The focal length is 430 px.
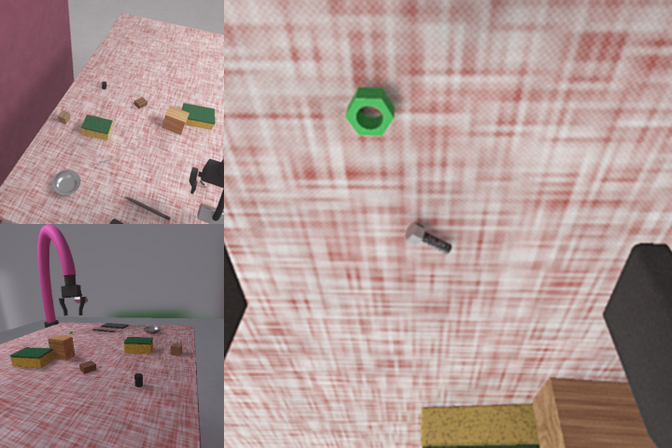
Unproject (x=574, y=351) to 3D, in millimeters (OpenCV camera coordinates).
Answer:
(88, 90, 313)

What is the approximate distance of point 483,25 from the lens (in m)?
0.147

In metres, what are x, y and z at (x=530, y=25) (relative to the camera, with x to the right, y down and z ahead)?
(0.027, -0.067, 0.148)

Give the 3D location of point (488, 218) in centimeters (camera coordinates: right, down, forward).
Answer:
(1.9, -0.3, 21.3)

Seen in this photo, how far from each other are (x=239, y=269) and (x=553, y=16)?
0.656 feet

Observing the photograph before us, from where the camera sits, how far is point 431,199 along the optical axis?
0.665ft

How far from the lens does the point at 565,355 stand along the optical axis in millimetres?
317

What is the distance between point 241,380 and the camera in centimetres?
33.6

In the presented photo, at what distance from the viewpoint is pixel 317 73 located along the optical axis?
155 mm

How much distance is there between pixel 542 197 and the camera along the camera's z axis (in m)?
0.205

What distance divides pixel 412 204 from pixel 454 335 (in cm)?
12.4

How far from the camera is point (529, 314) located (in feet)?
0.908

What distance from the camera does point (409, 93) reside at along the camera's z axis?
16.3 centimetres

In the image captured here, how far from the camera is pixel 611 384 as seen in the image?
13.68 inches
